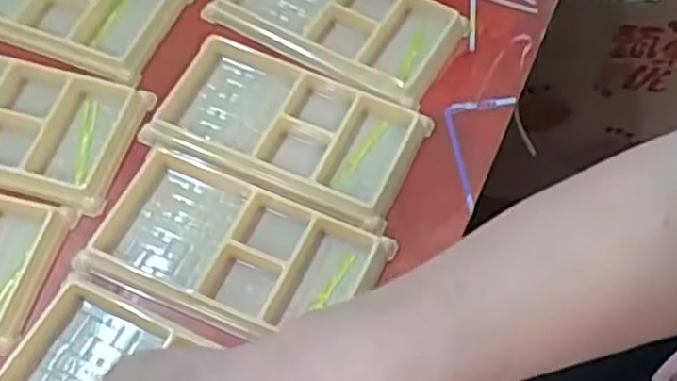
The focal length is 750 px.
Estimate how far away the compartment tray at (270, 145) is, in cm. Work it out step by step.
Edges: (175, 85), (406, 176)
Actual size ≈ 13.5 cm
Apparent size = sqrt((406 - 175)^2 + (176 - 85)^2) = 248 px
Distance = focal length * actual size / apparent size = 750 * 13.5 / 248 = 40.8 cm
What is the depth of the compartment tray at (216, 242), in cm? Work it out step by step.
Edges: (123, 192), (371, 289)
Actual size ≈ 13.3 cm
Apparent size = sqrt((371 - 123)^2 + (289 - 192)^2) = 266 px
Distance = focal length * actual size / apparent size = 750 * 13.3 / 266 = 37.5 cm
